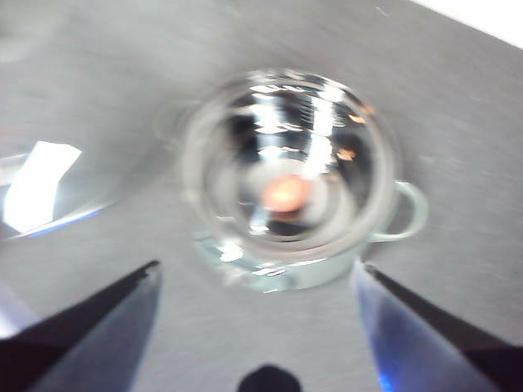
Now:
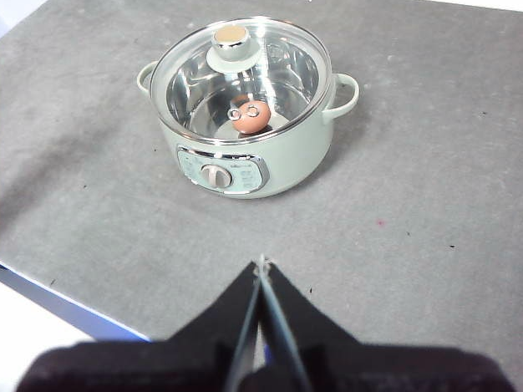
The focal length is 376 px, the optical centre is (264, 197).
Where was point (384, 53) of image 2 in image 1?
[455, 117]
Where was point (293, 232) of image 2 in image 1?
[307, 337]
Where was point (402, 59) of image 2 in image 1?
[474, 131]
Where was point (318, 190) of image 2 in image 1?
[344, 289]
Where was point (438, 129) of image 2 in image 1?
[495, 241]
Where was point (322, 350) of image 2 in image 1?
on the gripper
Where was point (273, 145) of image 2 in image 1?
[309, 270]
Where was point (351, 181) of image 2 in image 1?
hidden
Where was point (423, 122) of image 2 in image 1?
[481, 227]
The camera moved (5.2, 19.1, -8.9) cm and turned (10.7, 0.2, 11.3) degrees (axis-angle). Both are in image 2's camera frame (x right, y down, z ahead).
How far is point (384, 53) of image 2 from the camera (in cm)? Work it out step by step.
In image 1: (455, 117)
Lens distortion: small
Without the rotation = (455, 117) rotated by (-10.7, -0.2, -11.3) degrees = (436, 154)
Parallax in y = 154 - 53 = 101 px
Pixels from centre = 154 - 197 = -43 px
Depth = (focal length * move down - pixels from centre * move ahead) / parallax = (376 * 19.1 - (-43) * (-8.9)) / 101 = (7181.6 - 382.7) / 101 = 6798.9 / 101 = 67.3 cm
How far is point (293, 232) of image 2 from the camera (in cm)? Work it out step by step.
In image 1: (307, 337)
Lens distortion: small
Without the rotation = (307, 337) rotated by (-10.7, -0.2, -11.3) degrees = (346, 411)
Parallax in y = 411 - 232 = 179 px
Pixels from centre = 411 - 197 = 214 px
Depth = (focal length * move down - pixels from centre * move ahead) / parallax = (376 * 19.1 - 214 * (-8.9)) / 179 = (7181.6 - (-1904.6)) / 179 = 9086.2 / 179 = 50.8 cm
